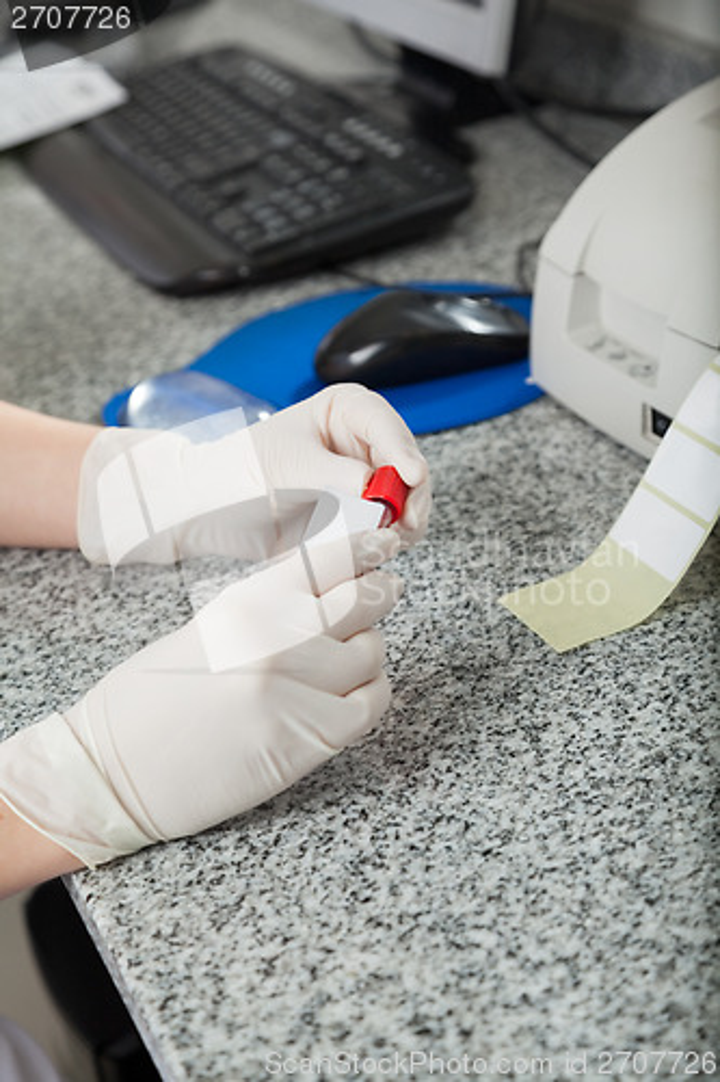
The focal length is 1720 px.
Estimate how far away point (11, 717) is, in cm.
80.1
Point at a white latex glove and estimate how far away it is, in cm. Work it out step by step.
Location: (243, 479)
Endpoints: (78, 513), (416, 444)
Size in the image = sqrt((416 - 78)**2 + (513 - 444)**2) = 345 px
Physical size ~ 17.6 cm
Depth = focal length * physical size / size in the image = 1720 * 17.6 / 345 = 87.7 cm
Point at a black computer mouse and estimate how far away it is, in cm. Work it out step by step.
Location: (420, 338)
Endpoints: (316, 351), (528, 325)
Size in the image = sqrt((528 - 316)**2 + (351 - 325)**2) = 214 px
Physical size ~ 11.9 cm
Depth = focal length * physical size / size in the image = 1720 * 11.9 / 214 = 95.6 cm
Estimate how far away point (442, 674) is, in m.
0.812
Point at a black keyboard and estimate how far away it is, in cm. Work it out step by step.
Location: (243, 174)
Endpoints: (27, 165), (468, 182)
Size in the image = sqrt((468 - 27)**2 + (182 - 165)**2) = 441 px
Physical size ~ 29.3 cm
Depth = focal length * physical size / size in the image = 1720 * 29.3 / 441 = 114.3 cm
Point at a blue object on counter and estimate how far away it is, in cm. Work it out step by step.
Location: (297, 342)
Endpoints: (111, 399), (526, 373)
Size in the image = sqrt((526 - 111)**2 + (399 - 373)**2) = 416 px
Physical size ~ 23.8 cm
Depth = focal length * physical size / size in the image = 1720 * 23.8 / 416 = 98.4 cm
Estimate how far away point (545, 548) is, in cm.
87.5
